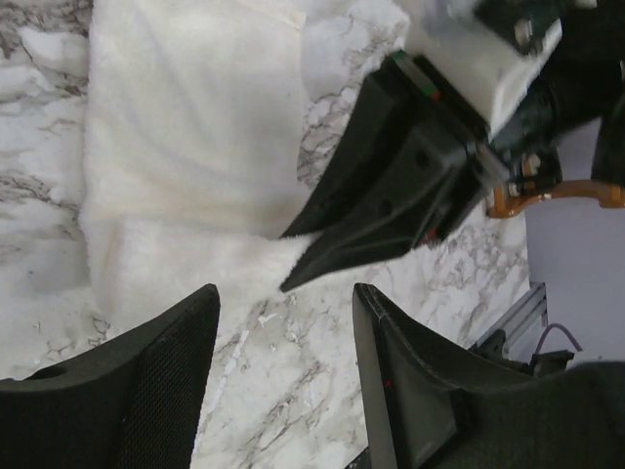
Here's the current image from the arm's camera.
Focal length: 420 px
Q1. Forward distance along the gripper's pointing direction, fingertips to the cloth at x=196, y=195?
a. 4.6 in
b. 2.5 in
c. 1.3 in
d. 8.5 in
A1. a

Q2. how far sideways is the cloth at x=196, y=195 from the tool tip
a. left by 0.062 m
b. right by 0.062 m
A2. a

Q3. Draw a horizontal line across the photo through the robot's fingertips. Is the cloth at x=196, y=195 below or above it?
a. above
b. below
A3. a

